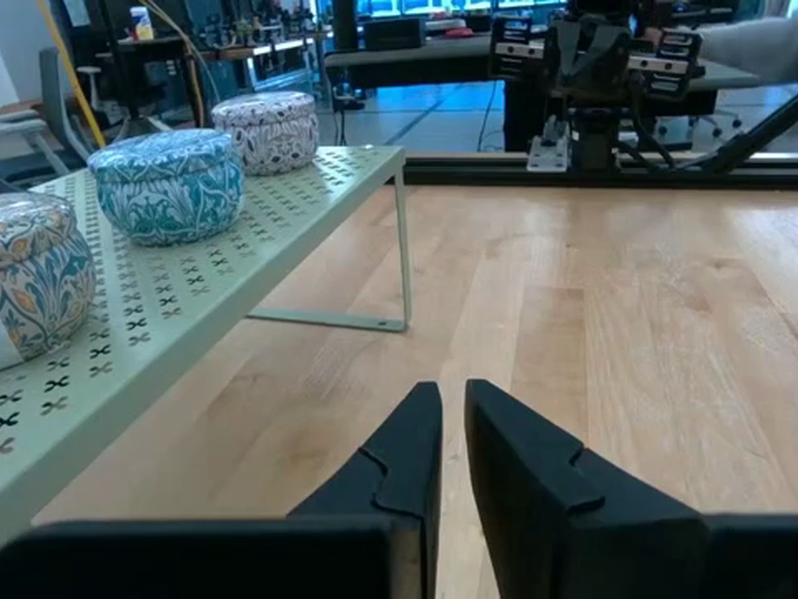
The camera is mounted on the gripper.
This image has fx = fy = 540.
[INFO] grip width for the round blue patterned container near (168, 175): 0.06 m
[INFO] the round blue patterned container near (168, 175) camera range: 0.21 m
